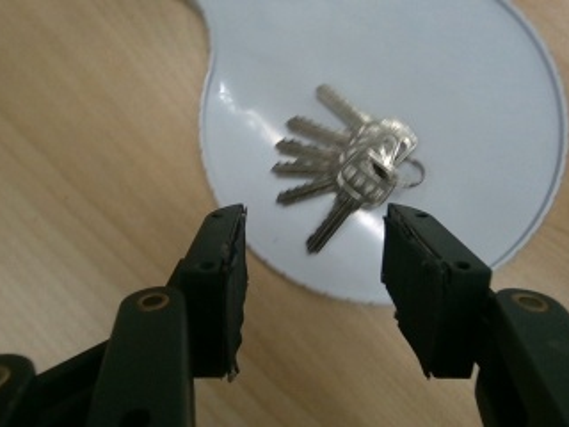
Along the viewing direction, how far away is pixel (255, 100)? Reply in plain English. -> In this image, the depth of pixel (255, 100) is roughly 0.185 m.
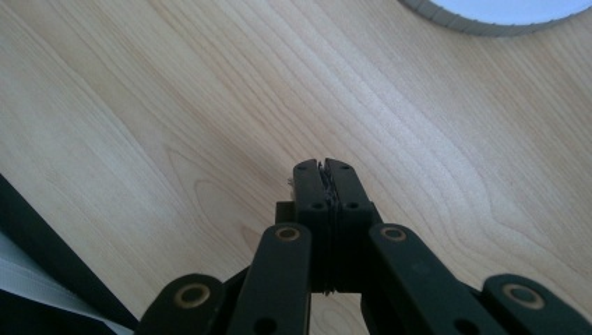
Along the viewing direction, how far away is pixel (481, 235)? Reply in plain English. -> In this image, the depth of pixel (481, 235) is roughly 0.189 m.
